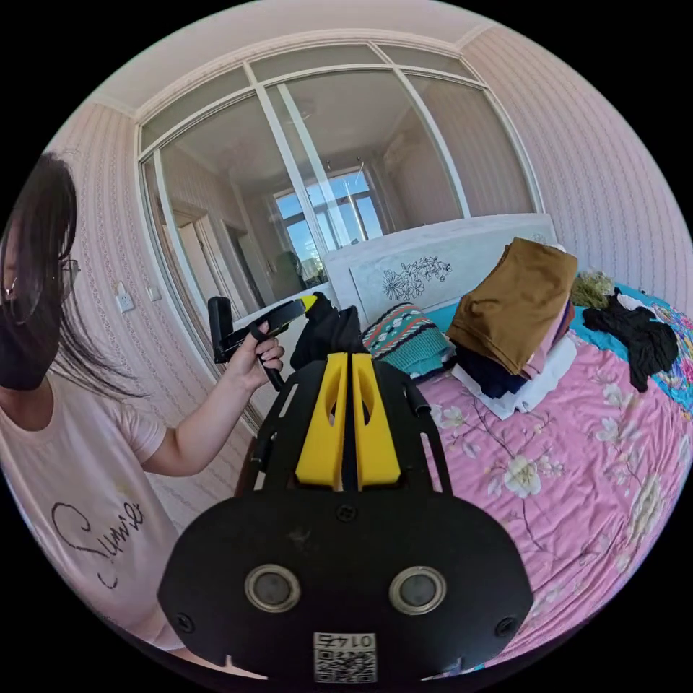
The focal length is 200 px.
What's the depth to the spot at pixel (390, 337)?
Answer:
~600 mm
